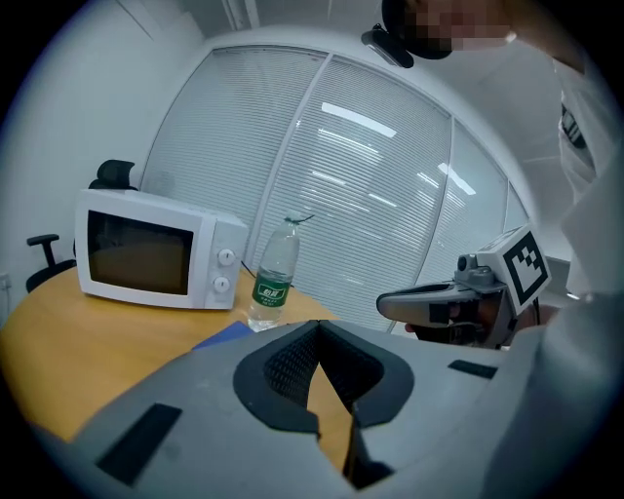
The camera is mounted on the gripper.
### closer to camera: the notebook at (223, 336) or the surface at (231, 288)?
A. the notebook at (223, 336)
B. the surface at (231, 288)
A

### I want to know how far the surface at (359, 294) is from the camera.
A. 891 mm
B. 515 mm
A

### What's the distance from my viewpoint to the surface at (289, 349)?
A. 528 mm
B. 65 mm
C. 131 mm
D. 263 mm
B

